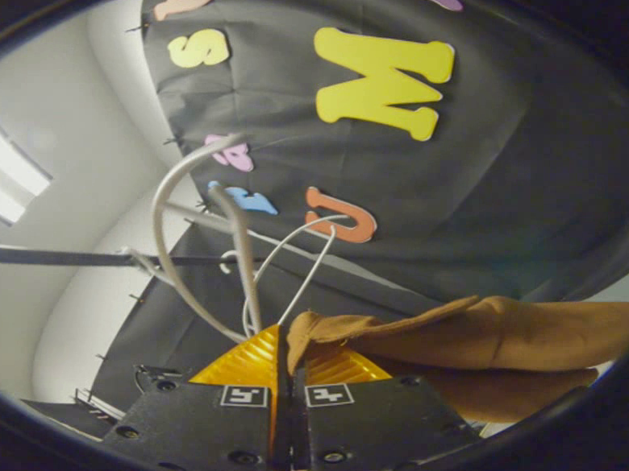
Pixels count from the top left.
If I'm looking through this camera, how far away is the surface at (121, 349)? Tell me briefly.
Somewhere near 108 cm.
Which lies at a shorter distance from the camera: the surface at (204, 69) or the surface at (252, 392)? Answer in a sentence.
The surface at (252, 392) is nearer the lens.
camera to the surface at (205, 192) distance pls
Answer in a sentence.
The camera is 127 cm from the surface at (205, 192).
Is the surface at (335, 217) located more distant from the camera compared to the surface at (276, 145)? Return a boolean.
True
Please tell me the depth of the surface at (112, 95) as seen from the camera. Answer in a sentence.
Its depth is about 98 cm.
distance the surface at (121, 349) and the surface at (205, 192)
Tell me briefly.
About 121 cm apart.
